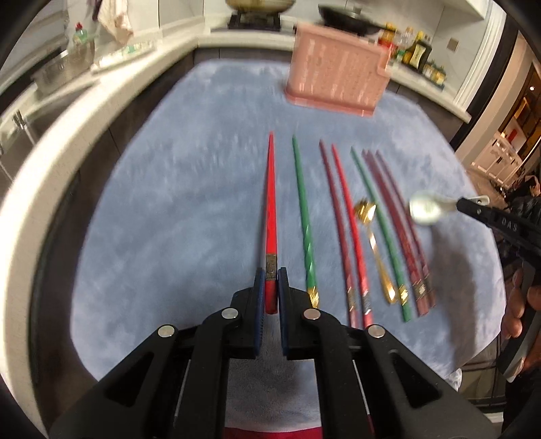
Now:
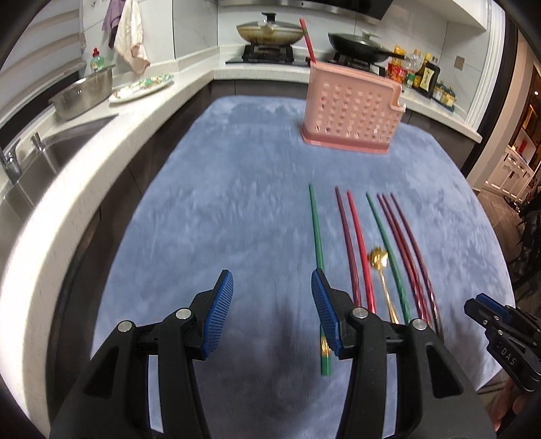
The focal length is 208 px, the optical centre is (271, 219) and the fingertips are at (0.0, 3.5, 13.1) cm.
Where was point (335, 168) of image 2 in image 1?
[320, 124]
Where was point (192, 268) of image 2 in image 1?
[170, 219]
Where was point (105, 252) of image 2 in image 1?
[82, 212]
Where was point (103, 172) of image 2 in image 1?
[82, 134]
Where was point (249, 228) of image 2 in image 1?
[229, 178]
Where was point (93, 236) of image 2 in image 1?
[70, 197]
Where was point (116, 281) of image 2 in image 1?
[93, 241]
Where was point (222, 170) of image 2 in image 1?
[203, 125]
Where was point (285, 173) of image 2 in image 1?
[267, 126]
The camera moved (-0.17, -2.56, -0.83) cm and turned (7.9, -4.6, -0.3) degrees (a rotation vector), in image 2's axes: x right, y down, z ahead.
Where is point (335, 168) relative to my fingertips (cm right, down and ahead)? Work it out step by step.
Match in image 1: (320, 124)
Lens distortion: too large to triangulate
Estimated depth ≈ 32.0 cm
Right of the camera ≈ 10.5 cm
Down from the camera ≈ -8.2 cm
From the fingertips = (right, down, depth) − fingertips = (10.5, -8.2, 32.0) − (0.0, 3.5, 13.1) = (10.5, -11.7, 18.9) cm
Is that point where the fingertips would close? no
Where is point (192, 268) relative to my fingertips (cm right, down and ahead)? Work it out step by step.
Match in image 1: (170, 219)
Lens distortion: too large to triangulate
Estimated depth ≈ 20.6 cm
Right of the camera ≈ -8.3 cm
Down from the camera ≈ 5.2 cm
From the fingertips = (right, down, depth) − fingertips = (-8.3, 5.2, 20.6) − (0.0, 3.5, 13.1) = (-8.3, 1.7, 7.5) cm
Is that point where the fingertips would close? no
